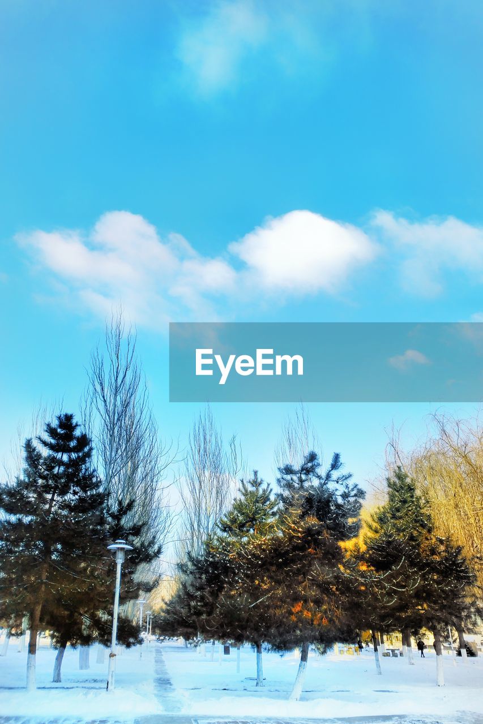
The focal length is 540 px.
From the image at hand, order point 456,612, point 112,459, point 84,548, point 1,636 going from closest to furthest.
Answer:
point 84,548
point 456,612
point 112,459
point 1,636

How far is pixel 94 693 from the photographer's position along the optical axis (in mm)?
14914

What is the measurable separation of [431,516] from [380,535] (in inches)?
114

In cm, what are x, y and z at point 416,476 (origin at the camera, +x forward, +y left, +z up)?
(2825, -914, -599)

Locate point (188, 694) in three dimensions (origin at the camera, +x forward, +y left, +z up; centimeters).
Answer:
(1681, 166, -1034)

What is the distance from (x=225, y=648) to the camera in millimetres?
41656

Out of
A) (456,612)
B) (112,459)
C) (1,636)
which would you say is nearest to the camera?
(456,612)

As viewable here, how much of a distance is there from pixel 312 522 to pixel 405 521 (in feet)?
41.3

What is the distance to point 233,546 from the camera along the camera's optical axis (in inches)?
882

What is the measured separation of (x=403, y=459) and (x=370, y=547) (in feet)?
42.9

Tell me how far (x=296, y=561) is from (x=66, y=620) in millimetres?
8358

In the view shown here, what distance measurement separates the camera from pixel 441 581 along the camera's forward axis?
20.7 metres

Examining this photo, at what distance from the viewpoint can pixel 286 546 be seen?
649 inches

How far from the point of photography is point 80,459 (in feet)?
60.4

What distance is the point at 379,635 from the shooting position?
39.8 m

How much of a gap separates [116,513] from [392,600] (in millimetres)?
11122

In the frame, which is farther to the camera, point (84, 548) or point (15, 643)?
point (15, 643)

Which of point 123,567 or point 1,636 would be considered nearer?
point 123,567

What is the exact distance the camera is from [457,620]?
2161cm

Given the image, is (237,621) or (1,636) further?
(1,636)

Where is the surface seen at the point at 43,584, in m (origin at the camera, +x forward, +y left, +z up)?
(16.45, 6.01, -6.78)

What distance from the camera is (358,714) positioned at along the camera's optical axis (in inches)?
524

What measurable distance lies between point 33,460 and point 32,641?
545 centimetres
